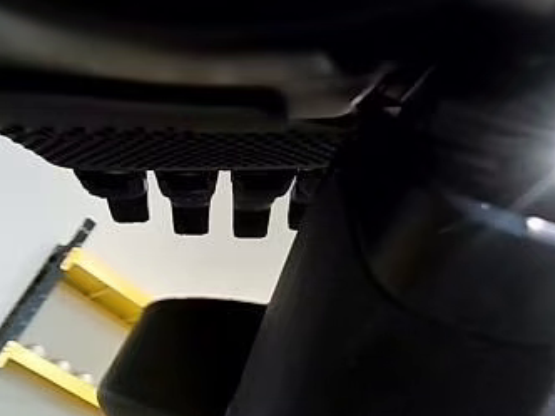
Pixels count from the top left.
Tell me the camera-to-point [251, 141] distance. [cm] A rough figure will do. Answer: 8 centimetres
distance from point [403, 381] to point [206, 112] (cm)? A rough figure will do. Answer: 4 centimetres
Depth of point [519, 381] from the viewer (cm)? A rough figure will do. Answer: 6 centimetres
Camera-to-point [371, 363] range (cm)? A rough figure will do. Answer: 6 centimetres
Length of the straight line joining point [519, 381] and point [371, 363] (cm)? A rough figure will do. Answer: 2 centimetres
